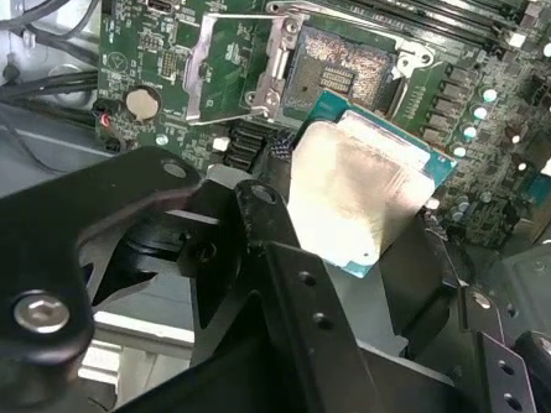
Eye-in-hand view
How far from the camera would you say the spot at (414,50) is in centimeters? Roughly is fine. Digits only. 29
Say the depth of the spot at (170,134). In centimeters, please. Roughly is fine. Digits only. 34
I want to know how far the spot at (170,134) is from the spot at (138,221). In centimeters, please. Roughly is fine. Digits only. 25
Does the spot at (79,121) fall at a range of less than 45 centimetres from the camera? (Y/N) Y
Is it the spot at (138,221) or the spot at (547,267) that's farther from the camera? spot at (547,267)
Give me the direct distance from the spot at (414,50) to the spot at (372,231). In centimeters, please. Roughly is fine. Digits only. 18
